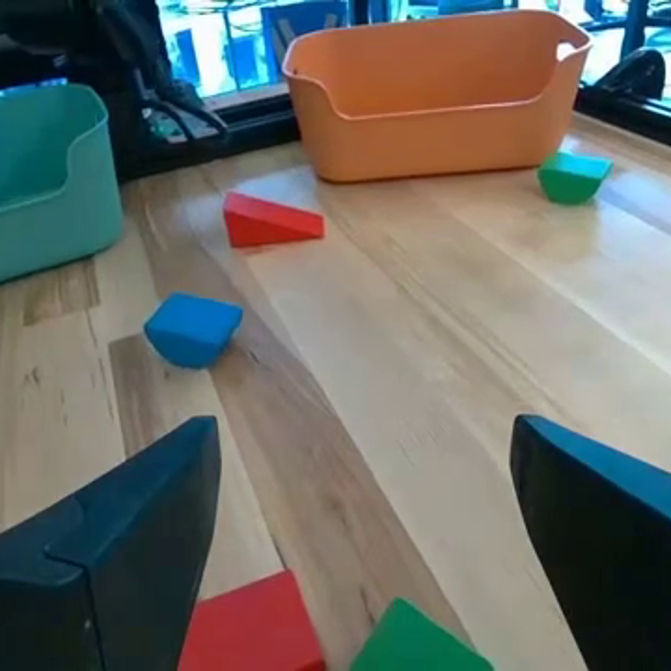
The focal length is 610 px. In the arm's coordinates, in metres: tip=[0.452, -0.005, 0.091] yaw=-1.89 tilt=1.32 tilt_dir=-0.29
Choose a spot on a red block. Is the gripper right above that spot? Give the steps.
Red block: pixel (258, 617)
Going straight down, the gripper lands at: (394, 655)
Gap right in the picture ≈ -0.037 m
Gap up in the picture ≈ 0.015 m
Picture right, in the arm's axes = (cos(yaw), sin(yaw)) = (cos(-1.89), sin(-1.89)) = (-0.314, -0.949)
Picture up, in the arm's axes = (-sin(yaw), cos(yaw)) = (0.949, -0.314)
Move = gap right × picture right + gap up × picture up = -0.037 × (-0.314, -0.949) + 0.015 × (0.949, -0.314) = (0.026, 0.030) m
Goal = tip + move = (0.452, -0.005) + (0.026, 0.030) = (0.478, 0.025) m
Distance to move = √(0.026² + 0.030²) = 0.040 m
Lined up (within 0.02 m)? 0.040 ≥ 0.02, so no
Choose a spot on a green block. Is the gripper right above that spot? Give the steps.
Green block: pixel (425, 640)
Going straight down, the gripper lands at: (394, 655)
Gap right in the picture ≈ 0.008 m
Gap up in the picture ≈ 0.004 m
Picture right, in the arm's axes = (cos(yaw), sin(yaw)) = (cos(-1.89), sin(-1.89)) = (-0.314, -0.949)
Picture up, in the arm's axes = (-sin(yaw), cos(yaw)) = (0.949, -0.314)
Move = gap right × picture right + gap up × picture up = 0.008 × (-0.314, -0.949) + 0.004 × (0.949, -0.314) = (0.001, -0.009) m
Goal = tip + move = (0.452, -0.005) + (0.001, -0.009) = (0.453, -0.014) m
Distance to move = √(0.001² + (-0.009)²) = 0.009 m
Lined up (within 0.02 m)? 0.009 < 0.02, so yes
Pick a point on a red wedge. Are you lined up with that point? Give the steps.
Red wedge: pixel (265, 220)
Going straight down, the gripper lands at: (394, 655)
Gap right in the picture ≈ -0.050 m
Gap up in the picture ≈ 0.266 m
Picture right, in the arm's axes = (cos(yaw), sin(yaw)) = (cos(-1.89), sin(-1.89)) = (-0.314, -0.949)
Picture up, in the arm's axes = (-sin(yaw), cos(yaw)) = (0.949, -0.314)
Move = gap right × picture right + gap up × picture up = -0.050 × (-0.314, -0.949) + 0.266 × (0.949, -0.314) = (0.268, -0.036) m
Goal = tip + move = (0.452, -0.005) + (0.268, -0.036) = (0.720, -0.041) m
Distance to move = √(0.268² + (-0.036)²) = 0.270 m
Lined up (within 0.02 m)? 0.270 ≥ 0.02, so no
